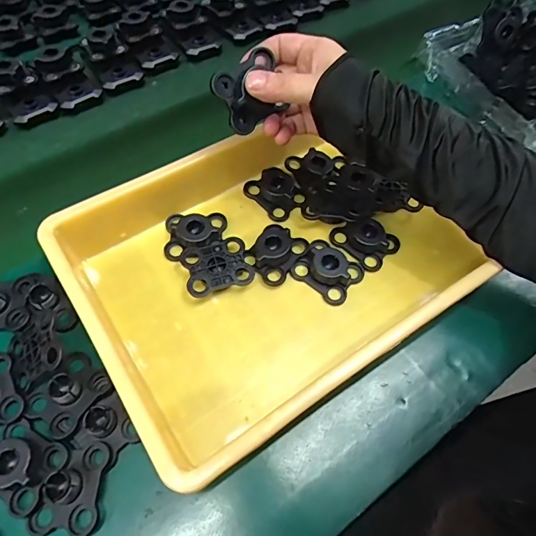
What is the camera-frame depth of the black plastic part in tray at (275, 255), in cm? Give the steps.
Opposite edges: (303, 238), (268, 285)
Physical size parallel to the image plane ≈ 5.6 cm
Size in pixels = √((303 - 268)² + (285 - 238)²) = 59 px
Focal length ≈ 420 px
Depth = focal length × physical size / size in pixels = 420 × 5.6 / 59 = 39.9 cm
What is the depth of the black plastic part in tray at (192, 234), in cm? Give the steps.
Opposite edges: (165, 225), (227, 225)
Physical size parallel to the image plane ≈ 6.0 cm
Size in pixels = 227 - 165 = 62 px
Depth = focal length × physical size / size in pixels = 420 × 6.0 / 62 = 40.6 cm
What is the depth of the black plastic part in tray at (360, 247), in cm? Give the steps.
Opposite edges: (333, 229), (381, 266)
Physical size parallel to the image plane ≈ 6.1 cm
Size in pixels = √((381 - 333)² + (266 - 229)²) = 61 px
Depth = focal length × physical size / size in pixels = 420 × 6.1 / 61 = 42.0 cm
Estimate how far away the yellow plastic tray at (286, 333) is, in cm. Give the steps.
Opposite edges: (148, 456), (458, 227)
Physical size parallel to the image plane ≈ 34.9 cm
Size in pixels = √((458 - 148)² + (456 - 227)²) = 385 px
Depth = focal length × physical size / size in pixels = 420 × 34.9 / 385 = 38.1 cm
